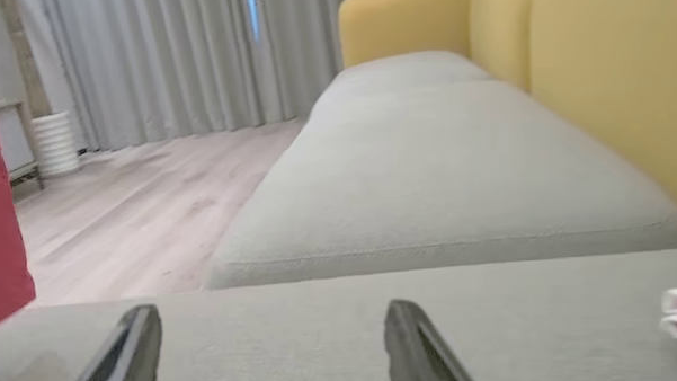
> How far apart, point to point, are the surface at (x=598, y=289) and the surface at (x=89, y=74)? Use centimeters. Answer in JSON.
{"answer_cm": 417.9}
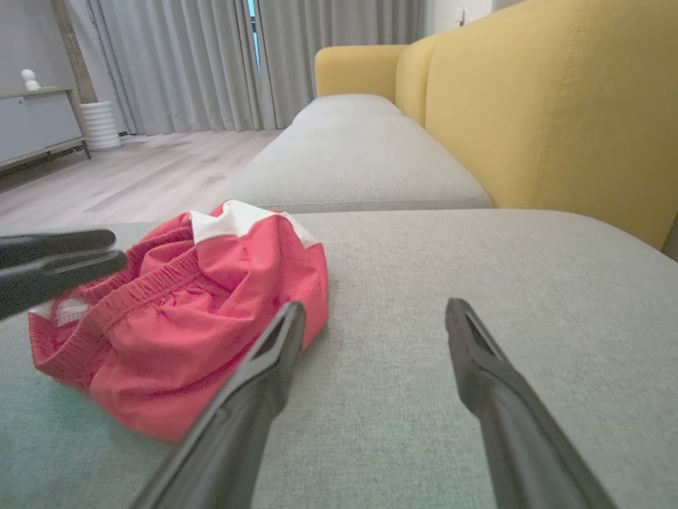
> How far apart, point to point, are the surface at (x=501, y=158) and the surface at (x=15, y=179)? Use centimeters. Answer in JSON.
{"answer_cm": 305.0}
